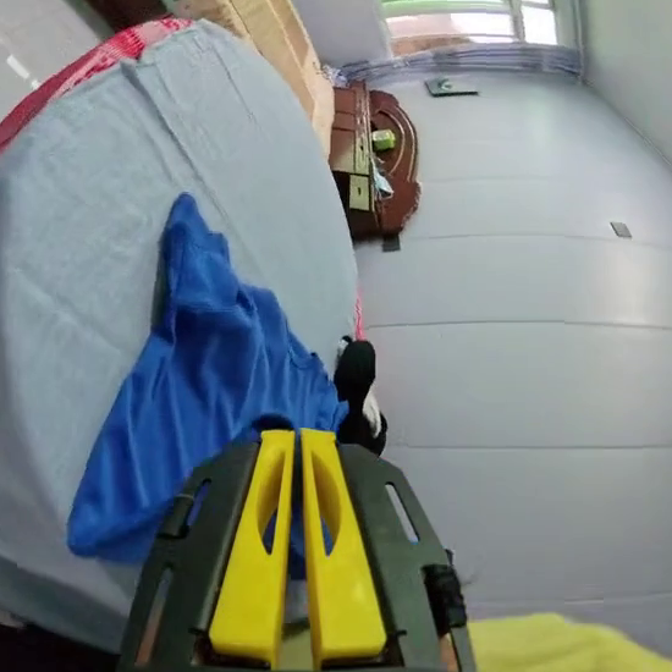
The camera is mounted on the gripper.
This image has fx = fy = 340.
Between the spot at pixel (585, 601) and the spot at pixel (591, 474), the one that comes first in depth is the spot at pixel (585, 601).
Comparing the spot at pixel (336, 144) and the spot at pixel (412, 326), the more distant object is the spot at pixel (336, 144).
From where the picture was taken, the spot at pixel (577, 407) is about 4 ft away.
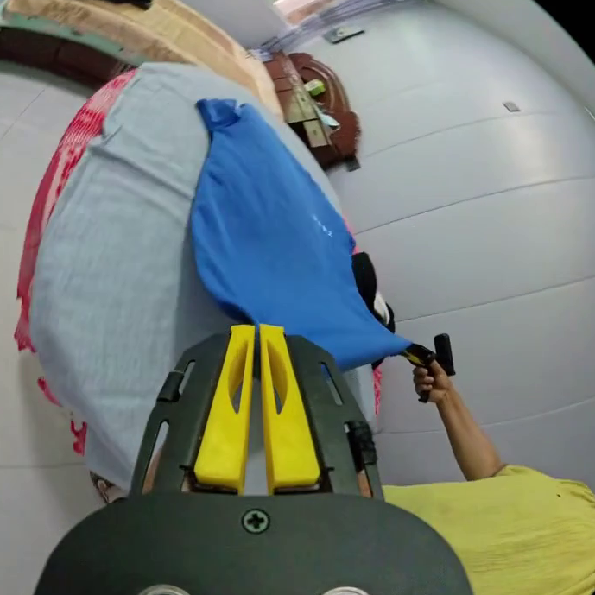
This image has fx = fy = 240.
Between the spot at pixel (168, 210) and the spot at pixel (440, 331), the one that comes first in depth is the spot at pixel (168, 210).
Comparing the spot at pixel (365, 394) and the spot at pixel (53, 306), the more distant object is the spot at pixel (365, 394).
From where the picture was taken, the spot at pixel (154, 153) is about 1 ft away.
